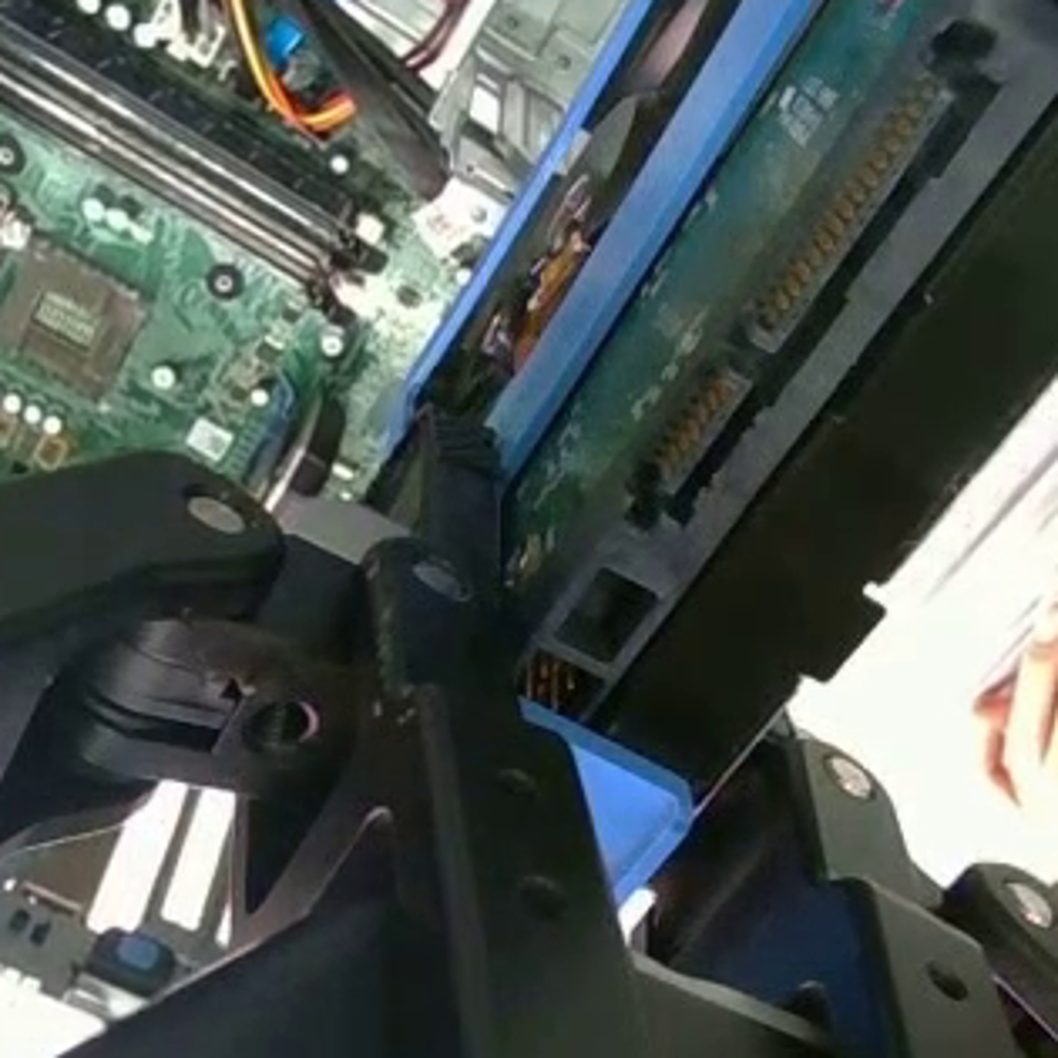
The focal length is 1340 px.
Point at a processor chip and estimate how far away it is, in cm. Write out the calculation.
Position in the image: (65, 317)
Endpoints: (10, 293), (124, 350)
Apparent span = sqrt((124 - 10)**2 + (350 - 293)**2) = 127 px
Real span ~ 4.0 cm
Distance = focal length * real span / apparent span = 1340 * 4.0 / 127 = 42.2 cm
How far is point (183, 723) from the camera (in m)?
0.112
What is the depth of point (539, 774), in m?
0.092
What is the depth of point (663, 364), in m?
0.115
